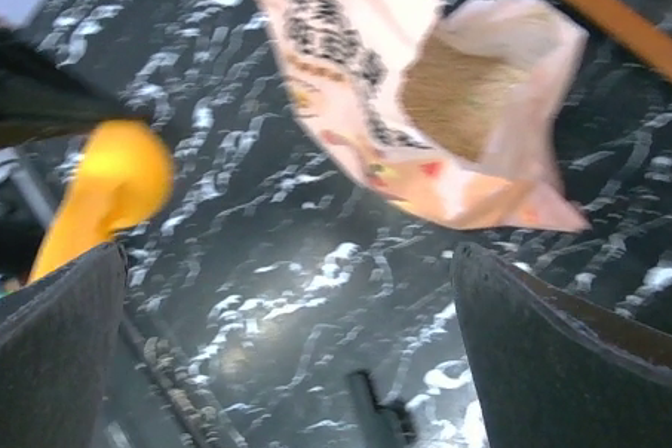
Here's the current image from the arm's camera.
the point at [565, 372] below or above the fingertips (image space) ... Below
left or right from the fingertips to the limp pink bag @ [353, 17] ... Right
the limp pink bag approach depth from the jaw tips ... 195 millimetres
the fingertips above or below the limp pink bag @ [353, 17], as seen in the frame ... Below
